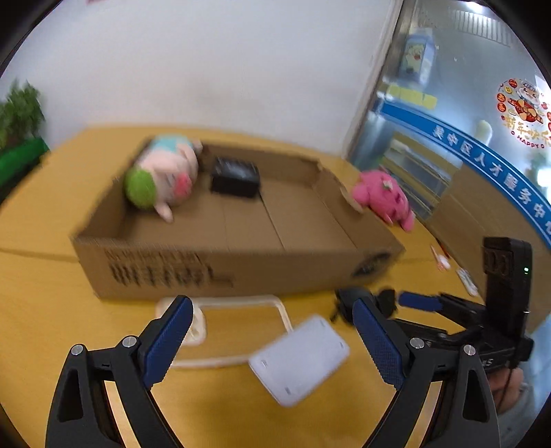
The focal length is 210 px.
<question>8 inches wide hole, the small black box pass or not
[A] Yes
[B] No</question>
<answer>[A]</answer>
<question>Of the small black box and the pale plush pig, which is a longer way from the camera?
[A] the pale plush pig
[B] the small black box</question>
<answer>[B]</answer>
